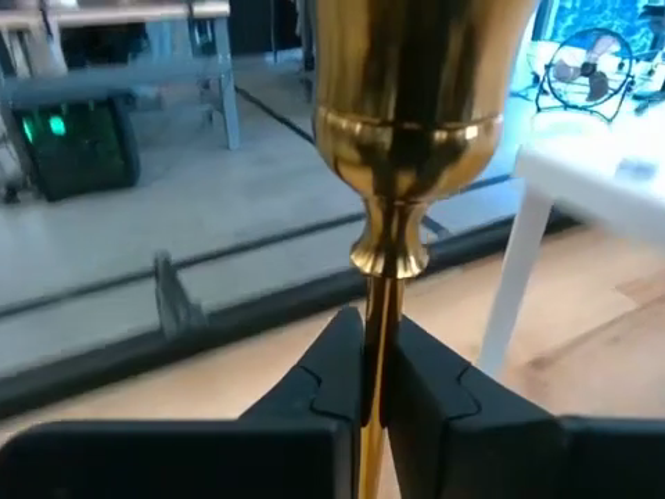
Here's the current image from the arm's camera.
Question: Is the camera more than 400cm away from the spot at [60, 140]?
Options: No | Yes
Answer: No

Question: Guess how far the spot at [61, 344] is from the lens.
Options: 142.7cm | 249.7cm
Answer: 142.7cm

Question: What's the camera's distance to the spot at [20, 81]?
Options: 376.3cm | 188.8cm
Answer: 188.8cm

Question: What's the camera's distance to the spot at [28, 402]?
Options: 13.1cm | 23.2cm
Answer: 23.2cm

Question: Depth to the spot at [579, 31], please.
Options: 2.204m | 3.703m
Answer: 3.703m

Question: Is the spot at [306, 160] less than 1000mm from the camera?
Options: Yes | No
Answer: No

